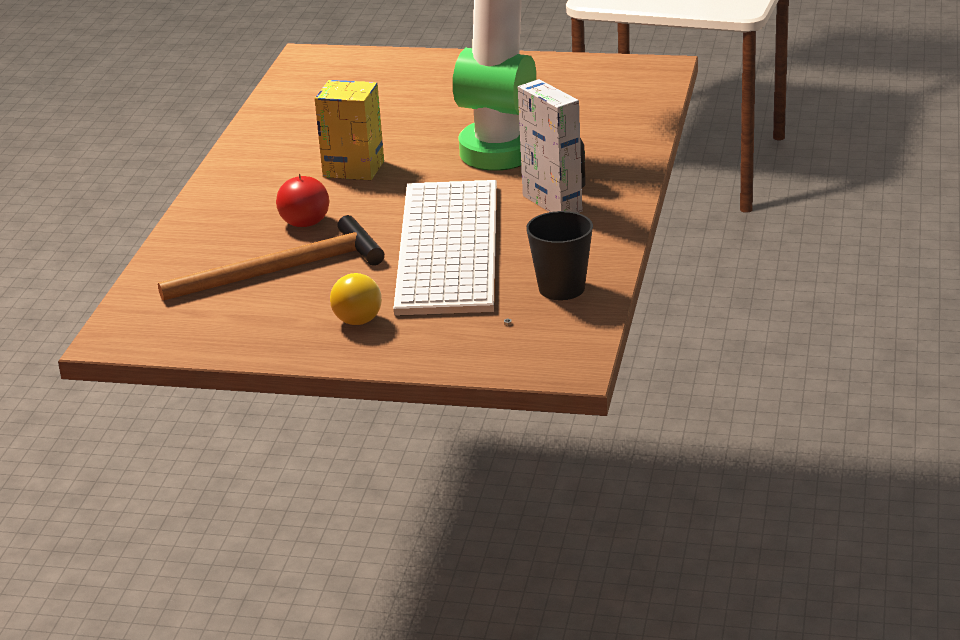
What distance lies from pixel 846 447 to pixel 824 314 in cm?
47.5

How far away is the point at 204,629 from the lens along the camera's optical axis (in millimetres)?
3211

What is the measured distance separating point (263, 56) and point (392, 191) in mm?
2529

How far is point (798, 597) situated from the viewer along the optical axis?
320.0 centimetres

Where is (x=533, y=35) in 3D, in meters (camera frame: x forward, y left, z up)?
(5.305, -0.145, 0.772)

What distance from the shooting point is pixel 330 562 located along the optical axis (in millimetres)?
3347

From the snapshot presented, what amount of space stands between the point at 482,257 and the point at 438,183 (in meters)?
0.242

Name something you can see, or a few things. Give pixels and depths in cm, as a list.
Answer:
- cup (560, 252): 250.3 cm
- hammer (279, 261): 264.4 cm

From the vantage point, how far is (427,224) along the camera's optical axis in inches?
106.98

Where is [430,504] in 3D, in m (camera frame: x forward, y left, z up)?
(3.476, 0.088, -0.328)

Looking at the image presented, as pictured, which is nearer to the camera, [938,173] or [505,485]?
[505,485]

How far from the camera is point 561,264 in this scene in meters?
2.515

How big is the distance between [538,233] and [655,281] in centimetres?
158.2

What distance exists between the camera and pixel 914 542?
3309mm

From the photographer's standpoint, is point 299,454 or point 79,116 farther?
point 79,116

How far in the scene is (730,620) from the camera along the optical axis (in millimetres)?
3160

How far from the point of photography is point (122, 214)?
14.817ft
